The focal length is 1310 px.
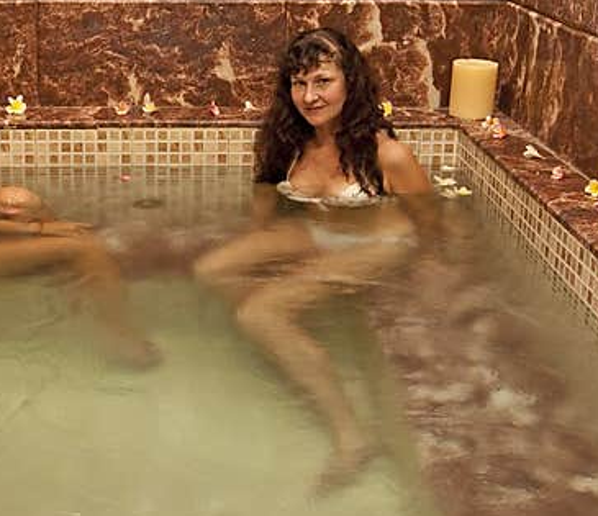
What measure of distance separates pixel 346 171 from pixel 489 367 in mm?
1142

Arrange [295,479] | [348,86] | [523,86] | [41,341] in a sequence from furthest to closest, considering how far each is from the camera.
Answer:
[523,86], [348,86], [41,341], [295,479]

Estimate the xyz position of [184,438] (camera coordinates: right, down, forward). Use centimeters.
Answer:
(-21, 34, 241)

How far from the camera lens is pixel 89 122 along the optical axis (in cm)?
436

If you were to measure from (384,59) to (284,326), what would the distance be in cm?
192

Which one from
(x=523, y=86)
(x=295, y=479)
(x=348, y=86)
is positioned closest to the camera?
(x=295, y=479)

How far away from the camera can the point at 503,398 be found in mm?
2633

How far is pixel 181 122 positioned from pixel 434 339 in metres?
1.75

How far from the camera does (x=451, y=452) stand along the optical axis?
7.83ft

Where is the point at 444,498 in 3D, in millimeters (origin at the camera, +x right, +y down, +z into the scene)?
(245, 407, 2214)

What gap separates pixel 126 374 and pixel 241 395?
0.27 metres

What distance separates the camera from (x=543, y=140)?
4210 millimetres

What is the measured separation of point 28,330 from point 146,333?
269 millimetres

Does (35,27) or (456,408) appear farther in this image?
(35,27)

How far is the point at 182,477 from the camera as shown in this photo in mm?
2258

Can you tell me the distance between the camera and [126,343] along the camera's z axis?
2872 millimetres

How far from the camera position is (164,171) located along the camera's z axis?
170 inches

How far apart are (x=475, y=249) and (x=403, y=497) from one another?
1449mm

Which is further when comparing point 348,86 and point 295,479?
point 348,86

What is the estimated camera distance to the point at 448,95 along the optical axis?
4.76 metres

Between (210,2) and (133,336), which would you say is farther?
(210,2)

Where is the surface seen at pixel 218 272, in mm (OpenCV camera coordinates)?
(-207, 38, 3350)

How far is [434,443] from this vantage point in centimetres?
242
